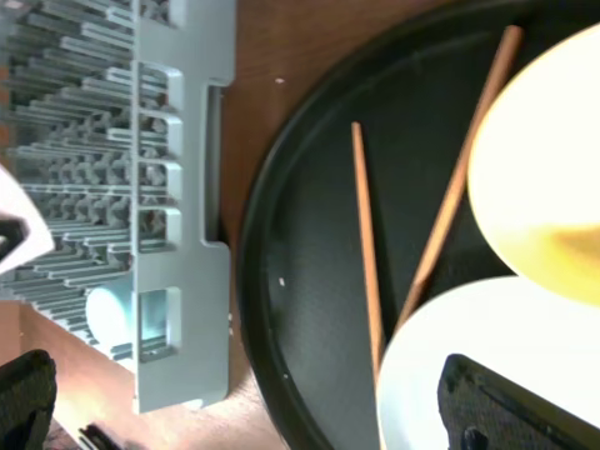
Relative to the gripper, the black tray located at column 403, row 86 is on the right.
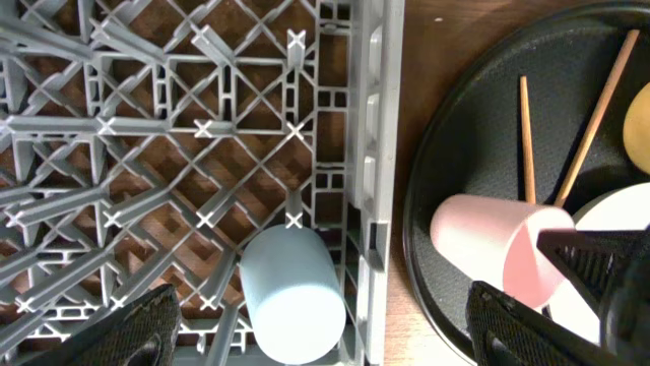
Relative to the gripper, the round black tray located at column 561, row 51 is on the right.
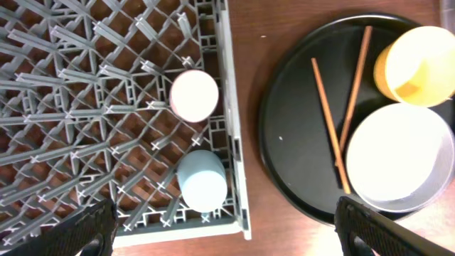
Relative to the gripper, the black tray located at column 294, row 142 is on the right.
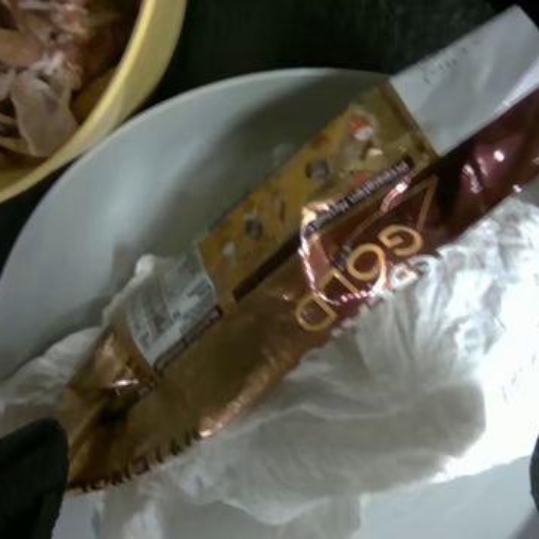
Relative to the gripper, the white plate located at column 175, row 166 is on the left.
